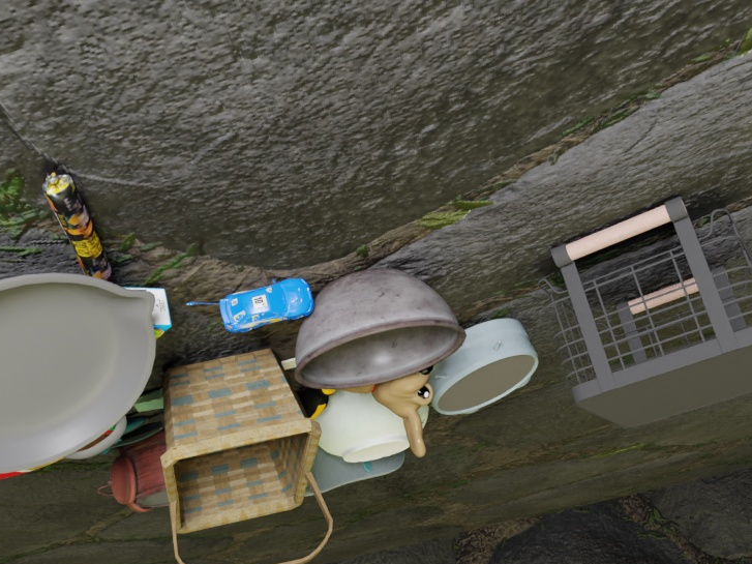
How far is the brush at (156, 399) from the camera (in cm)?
96.8
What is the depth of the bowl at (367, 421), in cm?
112.8
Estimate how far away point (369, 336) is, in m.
0.769
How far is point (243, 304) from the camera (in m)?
0.729
